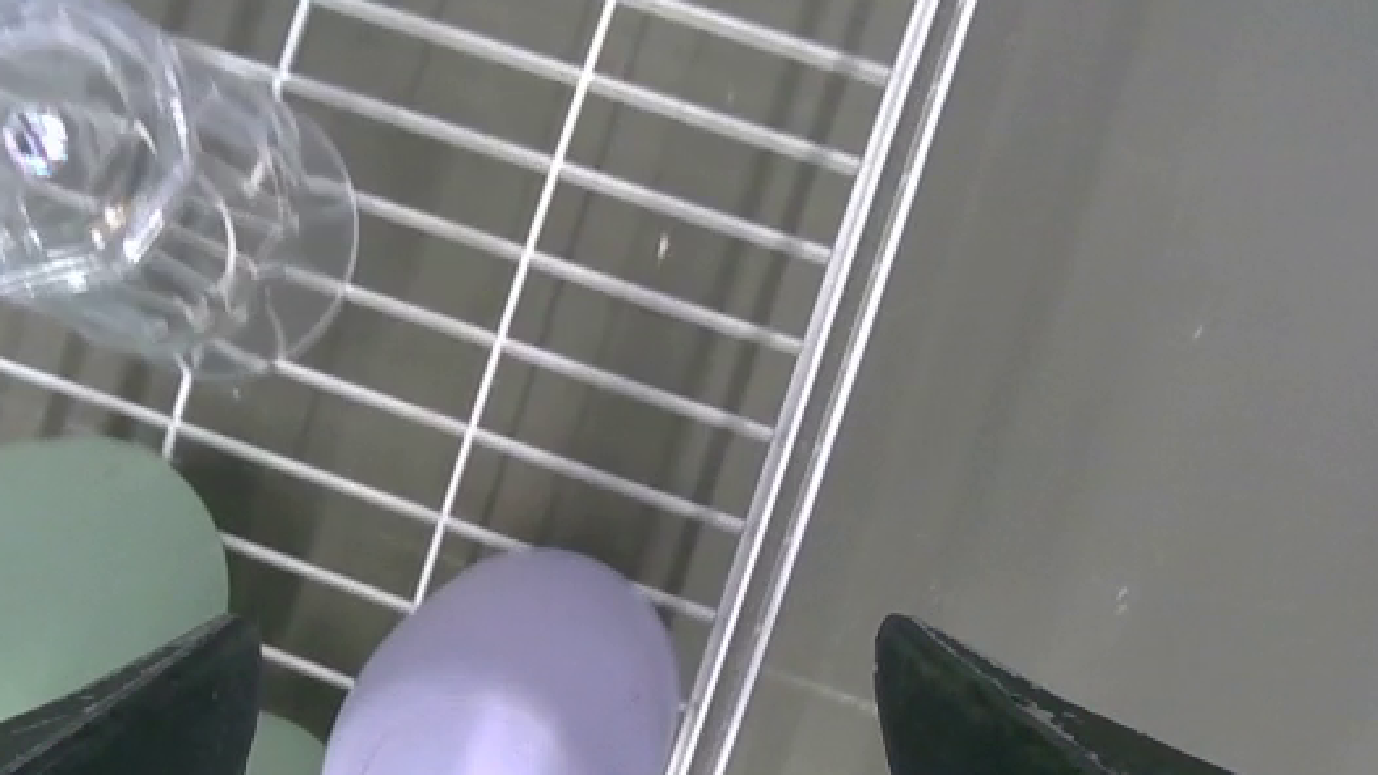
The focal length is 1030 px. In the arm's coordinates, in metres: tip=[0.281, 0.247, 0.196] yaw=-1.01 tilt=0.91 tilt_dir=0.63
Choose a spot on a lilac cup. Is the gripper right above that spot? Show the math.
Lilac cup: pixel (501, 739)
Spot straight below the gripper: (608, 595)
Offset right in the picture ~ -0.015 m
Offset up in the picture ~ -0.021 m
Picture right, in the arm's axes = (cos(yaw), sin(yaw)) = (cos(-1.01), sin(-1.01)) = (0.532, -0.847)
Picture up, in the arm's axes = (-sin(yaw), cos(yaw)) = (0.847, 0.532)
Move = offset right * picture right + offset up * picture up = -0.015 * (0.532, -0.847) + (-0.021) * (0.847, 0.532) = (-0.026, 0.002) m
New position = tip + move = (0.281, 0.247) + (-0.026, 0.002) = (0.255, 0.249) m
Length of the move = sqrt((-0.026)**2 + 0.002**2) = 0.026 m
Lined up (within 0.02 m)? 0.026 >= 0.02, so no
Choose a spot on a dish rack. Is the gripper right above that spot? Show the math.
Dish rack: pixel (624, 95)
Spot straight below the gripper: (608, 595)
Offset right in the picture ~ -0.001 m
Offset up in the picture ~ 0.155 m
Picture right, in the arm's axes = (cos(yaw), sin(yaw)) = (cos(-1.01), sin(-1.01)) = (0.532, -0.847)
Picture up, in the arm's axes = (-sin(yaw), cos(yaw)) = (0.847, 0.532)
Move = offset right * picture right + offset up * picture up = -0.001 * (0.532, -0.847) + 0.155 * (0.847, 0.532) = (0.131, 0.083) m
New position = tip + move = (0.281, 0.247) + (0.131, 0.083) = (0.412, 0.330) m
Length of the move = sqrt(0.131**2 + 0.083**2) = 0.155 m
Lined up (within 0.02 m)? 0.155 >= 0.02, so no
